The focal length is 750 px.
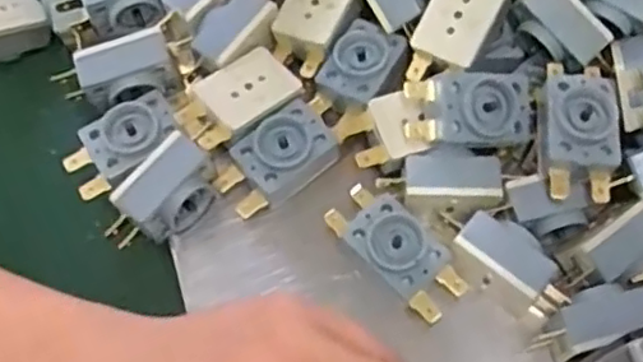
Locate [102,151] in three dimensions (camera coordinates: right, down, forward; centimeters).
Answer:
(-8.7, -1.2, 30.7)

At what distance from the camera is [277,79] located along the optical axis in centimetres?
30.9

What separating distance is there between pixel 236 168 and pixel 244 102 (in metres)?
0.027

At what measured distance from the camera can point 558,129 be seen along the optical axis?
0.271 m

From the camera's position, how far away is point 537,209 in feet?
0.920

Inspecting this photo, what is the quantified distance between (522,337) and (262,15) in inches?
6.64

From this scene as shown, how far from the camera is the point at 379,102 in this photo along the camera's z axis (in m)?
0.301

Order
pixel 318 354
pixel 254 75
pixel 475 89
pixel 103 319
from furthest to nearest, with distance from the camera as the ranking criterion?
pixel 254 75, pixel 475 89, pixel 103 319, pixel 318 354

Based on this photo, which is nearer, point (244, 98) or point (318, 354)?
point (318, 354)

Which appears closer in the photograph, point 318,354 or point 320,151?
point 318,354

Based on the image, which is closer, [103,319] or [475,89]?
[103,319]

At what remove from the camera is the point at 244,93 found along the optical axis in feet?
0.997

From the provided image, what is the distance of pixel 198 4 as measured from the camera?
321 millimetres

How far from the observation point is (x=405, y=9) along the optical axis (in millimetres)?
310

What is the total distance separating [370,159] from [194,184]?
0.224 ft

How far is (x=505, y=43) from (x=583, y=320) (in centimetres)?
12.2

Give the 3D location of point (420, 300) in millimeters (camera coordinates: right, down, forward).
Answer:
(37, 45, 281)

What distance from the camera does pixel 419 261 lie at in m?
0.276

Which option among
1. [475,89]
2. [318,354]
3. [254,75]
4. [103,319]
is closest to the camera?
[318,354]

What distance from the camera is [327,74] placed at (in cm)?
31.4

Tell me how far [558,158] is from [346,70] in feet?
0.311

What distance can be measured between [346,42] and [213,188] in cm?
8.2

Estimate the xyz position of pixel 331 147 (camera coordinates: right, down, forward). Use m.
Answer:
(0.004, -0.014, 0.303)
